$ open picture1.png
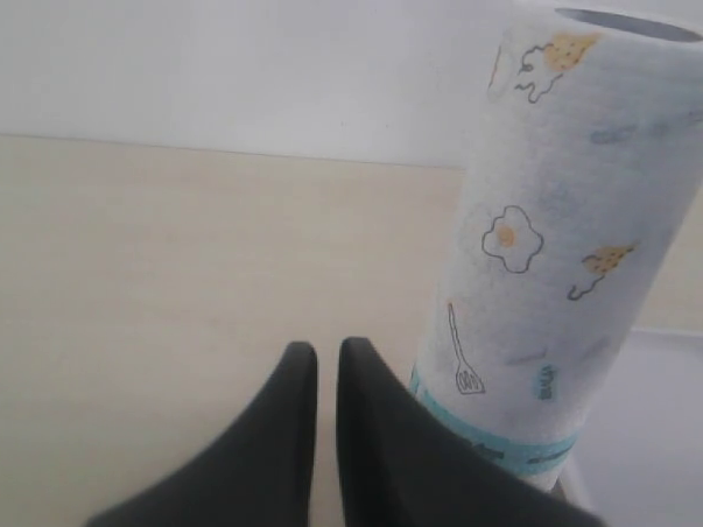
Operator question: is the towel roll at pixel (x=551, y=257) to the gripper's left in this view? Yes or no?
No
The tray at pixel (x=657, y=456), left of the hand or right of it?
Right
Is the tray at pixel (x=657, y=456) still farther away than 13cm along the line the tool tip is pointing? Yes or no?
Yes
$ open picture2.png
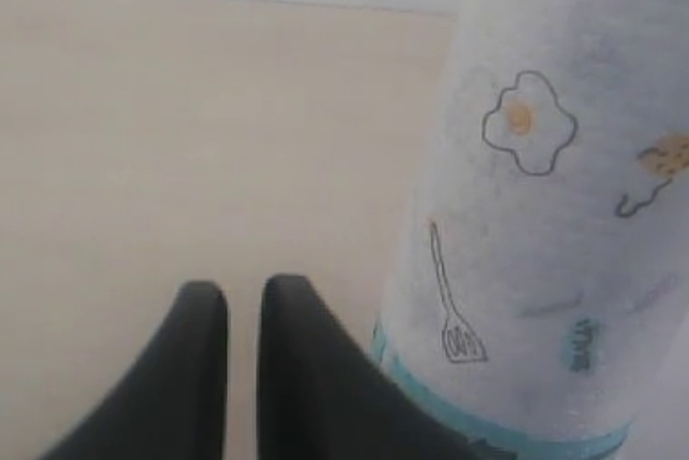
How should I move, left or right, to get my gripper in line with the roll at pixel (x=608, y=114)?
Right
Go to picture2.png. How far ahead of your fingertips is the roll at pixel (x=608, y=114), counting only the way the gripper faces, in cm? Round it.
9cm
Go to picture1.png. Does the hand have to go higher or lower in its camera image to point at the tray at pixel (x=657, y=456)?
Down
